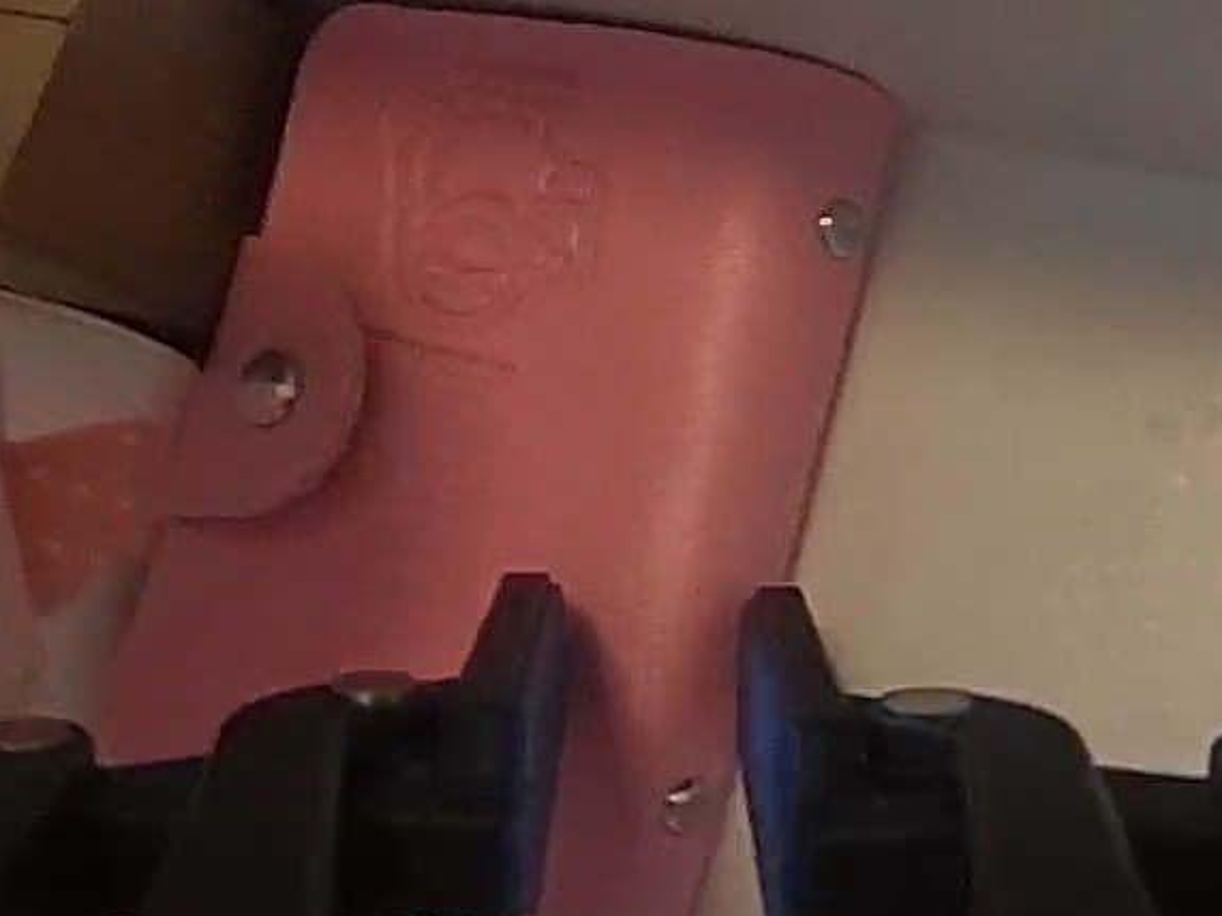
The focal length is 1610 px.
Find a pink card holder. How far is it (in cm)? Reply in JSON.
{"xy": [600, 302], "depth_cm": 17.9}
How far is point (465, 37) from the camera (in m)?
0.19
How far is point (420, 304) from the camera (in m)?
0.19
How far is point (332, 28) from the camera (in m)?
0.20
